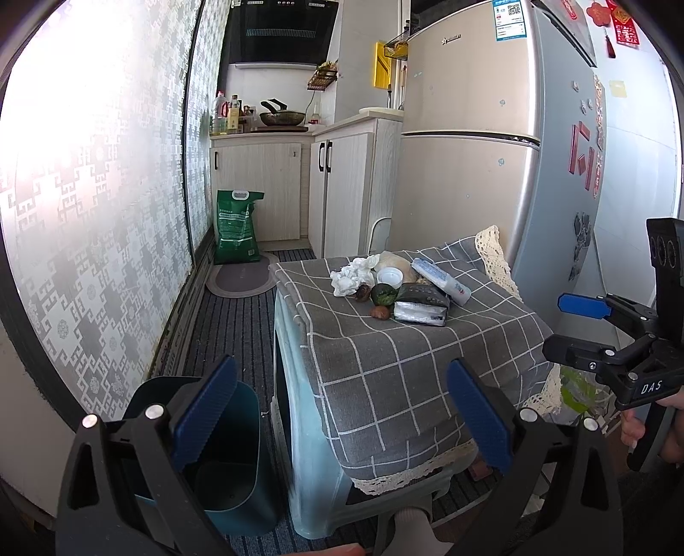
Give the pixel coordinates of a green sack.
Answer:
(237, 226)

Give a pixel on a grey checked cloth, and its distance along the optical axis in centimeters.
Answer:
(398, 355), 20.3 centimeters

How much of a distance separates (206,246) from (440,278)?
1353 mm

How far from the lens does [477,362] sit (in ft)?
0.712

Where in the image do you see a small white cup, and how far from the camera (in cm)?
[390,276], 30.8 cm

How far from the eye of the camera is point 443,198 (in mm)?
464

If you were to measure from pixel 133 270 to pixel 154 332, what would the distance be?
190mm

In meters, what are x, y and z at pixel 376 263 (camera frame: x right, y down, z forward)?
(0.046, -0.025, 0.322)

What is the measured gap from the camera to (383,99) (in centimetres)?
129.6

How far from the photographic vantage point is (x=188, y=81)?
0.666 metres

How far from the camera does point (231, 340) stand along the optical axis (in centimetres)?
84.8

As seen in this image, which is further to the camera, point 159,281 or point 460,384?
point 159,281

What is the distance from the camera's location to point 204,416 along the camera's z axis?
7.5 centimetres

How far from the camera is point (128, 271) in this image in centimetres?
45.6

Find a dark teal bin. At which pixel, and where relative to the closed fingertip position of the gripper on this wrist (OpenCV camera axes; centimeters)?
[240, 462], offset (-22.4, 36.7, 32.9)

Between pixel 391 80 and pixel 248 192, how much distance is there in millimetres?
1095

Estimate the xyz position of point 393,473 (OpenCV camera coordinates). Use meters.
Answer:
(0.052, 0.183, 0.201)

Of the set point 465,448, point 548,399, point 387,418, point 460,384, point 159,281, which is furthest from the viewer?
point 159,281

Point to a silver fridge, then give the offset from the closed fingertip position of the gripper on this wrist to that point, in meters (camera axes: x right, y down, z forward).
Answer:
[470, 128], offset (0.226, -0.302, 0.223)

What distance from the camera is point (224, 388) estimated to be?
0.093 metres

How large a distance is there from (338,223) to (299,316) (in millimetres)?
760

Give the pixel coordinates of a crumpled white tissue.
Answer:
(351, 276)

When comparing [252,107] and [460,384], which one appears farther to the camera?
[252,107]
